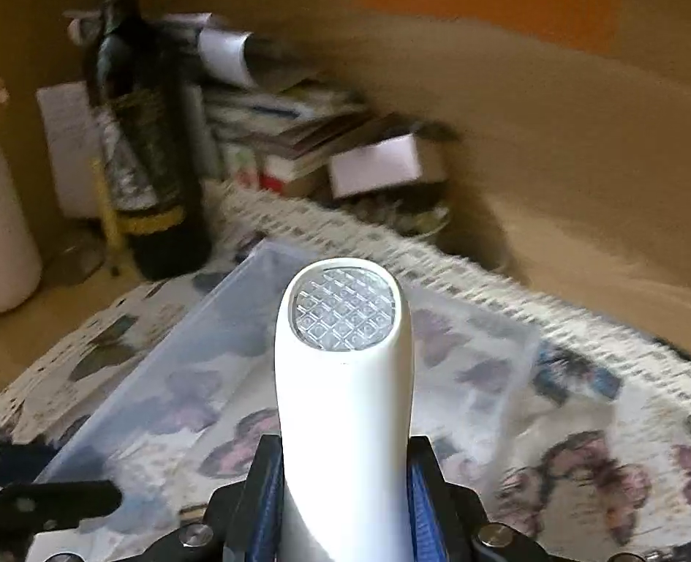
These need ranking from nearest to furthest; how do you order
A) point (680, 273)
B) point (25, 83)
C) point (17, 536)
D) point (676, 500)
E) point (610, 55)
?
1. point (17, 536)
2. point (676, 500)
3. point (610, 55)
4. point (680, 273)
5. point (25, 83)

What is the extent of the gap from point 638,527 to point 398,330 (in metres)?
0.218

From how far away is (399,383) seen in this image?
0.321 ft

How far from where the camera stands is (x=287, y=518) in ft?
0.287

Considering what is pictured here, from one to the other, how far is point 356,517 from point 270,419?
0.172 m

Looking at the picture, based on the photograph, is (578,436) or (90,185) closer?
(578,436)

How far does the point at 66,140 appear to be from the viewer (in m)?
0.371

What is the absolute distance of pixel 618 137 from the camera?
283 mm

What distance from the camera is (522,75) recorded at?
0.993ft

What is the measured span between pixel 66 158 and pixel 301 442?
0.426m

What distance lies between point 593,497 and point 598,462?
2.6 centimetres

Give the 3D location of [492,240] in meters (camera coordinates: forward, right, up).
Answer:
(0.388, 0.130, 0.038)

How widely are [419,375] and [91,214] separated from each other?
0.370 metres

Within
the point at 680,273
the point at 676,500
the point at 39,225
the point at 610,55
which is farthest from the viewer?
the point at 39,225

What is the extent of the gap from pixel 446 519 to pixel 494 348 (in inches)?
8.88

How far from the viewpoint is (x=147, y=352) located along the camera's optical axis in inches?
11.38

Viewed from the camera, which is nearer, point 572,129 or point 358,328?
point 358,328

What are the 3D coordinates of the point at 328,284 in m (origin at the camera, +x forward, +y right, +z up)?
(0.113, -0.004, -0.001)

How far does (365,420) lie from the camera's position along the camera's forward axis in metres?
0.093

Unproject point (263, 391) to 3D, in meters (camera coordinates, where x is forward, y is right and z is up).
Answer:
(0.264, -0.049, -0.066)

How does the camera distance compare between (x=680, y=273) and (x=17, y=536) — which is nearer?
(x=17, y=536)

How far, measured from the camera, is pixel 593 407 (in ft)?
0.843

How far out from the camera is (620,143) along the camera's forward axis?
284 millimetres
